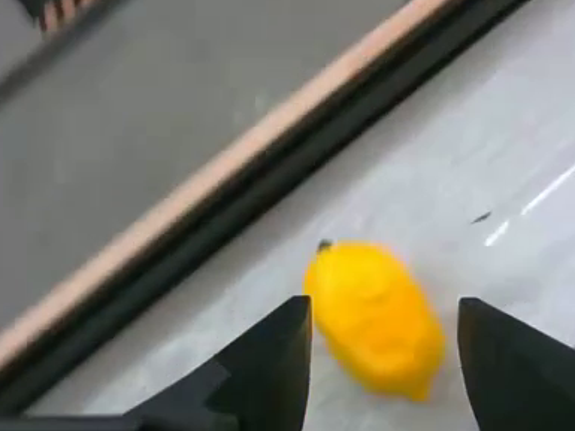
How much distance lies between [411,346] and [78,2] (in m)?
1.546

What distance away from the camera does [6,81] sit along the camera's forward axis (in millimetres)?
1449

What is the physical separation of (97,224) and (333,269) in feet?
3.794

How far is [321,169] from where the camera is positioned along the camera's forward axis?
248 mm

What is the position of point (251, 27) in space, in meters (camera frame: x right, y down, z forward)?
(-0.087, -0.477, 1.260)

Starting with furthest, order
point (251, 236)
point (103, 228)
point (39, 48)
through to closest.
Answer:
point (39, 48)
point (103, 228)
point (251, 236)

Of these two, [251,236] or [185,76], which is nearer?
[251,236]

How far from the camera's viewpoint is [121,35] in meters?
1.367

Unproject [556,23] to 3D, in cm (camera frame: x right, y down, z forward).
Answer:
(13.4, -9.7, 23.0)

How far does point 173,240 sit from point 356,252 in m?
0.104

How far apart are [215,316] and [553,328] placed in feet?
0.519

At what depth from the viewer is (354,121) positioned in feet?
0.809

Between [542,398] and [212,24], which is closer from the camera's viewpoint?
[542,398]

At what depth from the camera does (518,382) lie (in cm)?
7.2

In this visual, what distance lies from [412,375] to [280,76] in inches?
43.35

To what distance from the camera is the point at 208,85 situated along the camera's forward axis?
1.253 m

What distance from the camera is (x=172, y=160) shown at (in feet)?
4.040

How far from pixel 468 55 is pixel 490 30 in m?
0.018

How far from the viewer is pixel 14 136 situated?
54.77 inches

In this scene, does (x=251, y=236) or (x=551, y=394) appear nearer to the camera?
(x=551, y=394)

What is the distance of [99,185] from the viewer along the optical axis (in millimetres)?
1277

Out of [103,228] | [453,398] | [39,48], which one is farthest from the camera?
[39,48]

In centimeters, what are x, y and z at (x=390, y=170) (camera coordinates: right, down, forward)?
(5.1, -2.2, 23.7)
